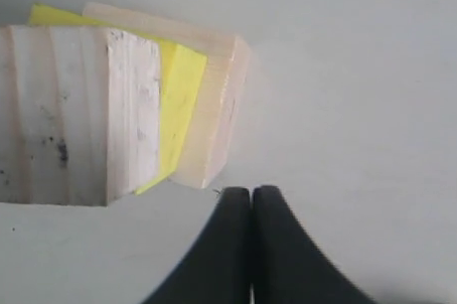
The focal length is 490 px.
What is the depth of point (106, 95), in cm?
13.5
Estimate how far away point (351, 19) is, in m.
0.319
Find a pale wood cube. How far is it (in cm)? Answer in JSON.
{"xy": [50, 108], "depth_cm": 13.7}
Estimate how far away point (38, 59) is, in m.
0.137
